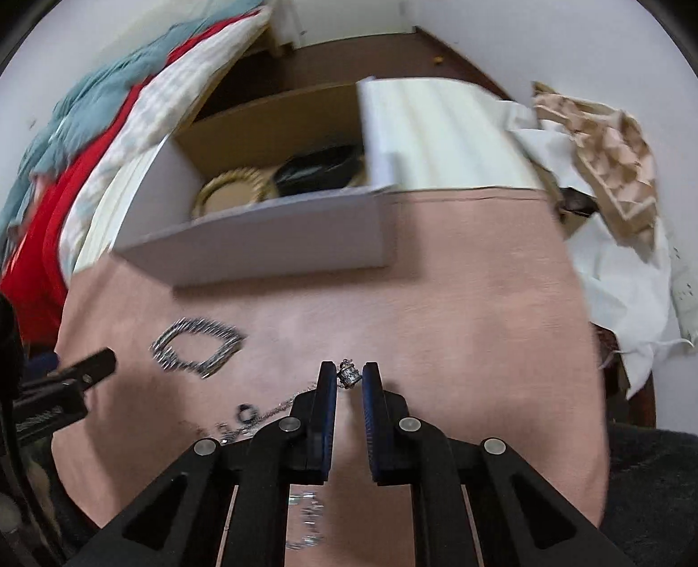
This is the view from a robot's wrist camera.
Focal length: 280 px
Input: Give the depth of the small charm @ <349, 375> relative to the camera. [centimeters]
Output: 13.0 cm.
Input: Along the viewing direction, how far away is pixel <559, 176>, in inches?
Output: 18.5 in.
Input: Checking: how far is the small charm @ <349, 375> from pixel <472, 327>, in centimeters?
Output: 7.7 cm.
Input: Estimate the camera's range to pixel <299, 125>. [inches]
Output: 7.6 in.
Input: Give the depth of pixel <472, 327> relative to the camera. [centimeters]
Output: 14.9 cm.
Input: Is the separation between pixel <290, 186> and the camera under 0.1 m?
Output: No.
